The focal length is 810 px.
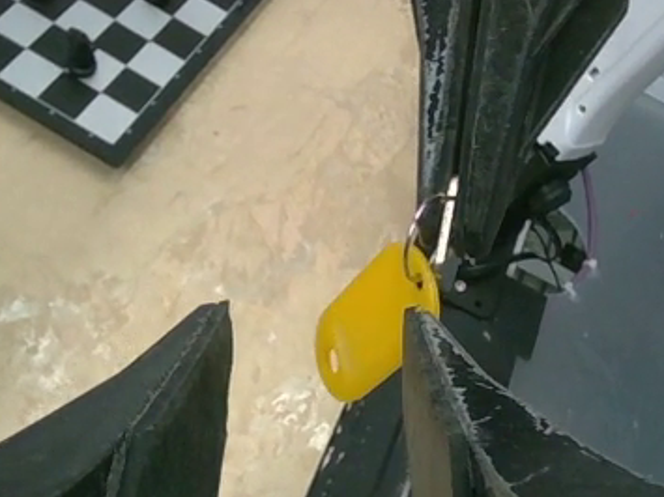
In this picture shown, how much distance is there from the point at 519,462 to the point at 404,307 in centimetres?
8.5

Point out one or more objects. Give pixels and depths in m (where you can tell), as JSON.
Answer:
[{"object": "keyring", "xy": [427, 228]}, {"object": "yellow key", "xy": [375, 322], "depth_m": 0.171}]

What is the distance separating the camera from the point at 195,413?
107mm

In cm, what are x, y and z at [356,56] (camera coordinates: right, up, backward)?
(2.4, 18.7, -77.1)

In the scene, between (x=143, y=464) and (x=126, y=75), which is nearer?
(x=143, y=464)

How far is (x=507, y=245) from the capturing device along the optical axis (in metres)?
0.691

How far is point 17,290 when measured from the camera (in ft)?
1.910

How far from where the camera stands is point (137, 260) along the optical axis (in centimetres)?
61.6

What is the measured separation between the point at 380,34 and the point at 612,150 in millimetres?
262

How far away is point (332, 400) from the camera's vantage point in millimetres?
608

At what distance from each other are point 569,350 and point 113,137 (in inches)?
16.26

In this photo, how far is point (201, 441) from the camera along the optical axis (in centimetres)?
11.2

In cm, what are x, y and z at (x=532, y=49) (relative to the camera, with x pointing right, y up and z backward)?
(3.6, 3.6, -14.0)

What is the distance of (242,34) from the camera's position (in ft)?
2.439

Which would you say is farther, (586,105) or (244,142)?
(244,142)

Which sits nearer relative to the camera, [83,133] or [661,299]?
[83,133]

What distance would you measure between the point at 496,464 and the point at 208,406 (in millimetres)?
51

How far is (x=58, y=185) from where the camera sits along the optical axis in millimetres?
626
